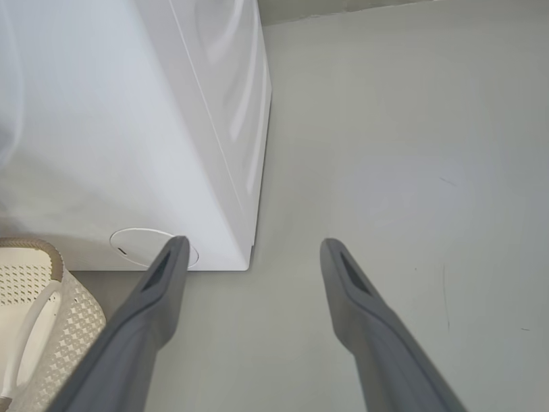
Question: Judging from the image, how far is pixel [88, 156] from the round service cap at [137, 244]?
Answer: 0.149 m

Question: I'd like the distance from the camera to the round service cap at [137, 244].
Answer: 0.385 m

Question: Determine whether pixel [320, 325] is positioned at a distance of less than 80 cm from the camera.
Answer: Yes

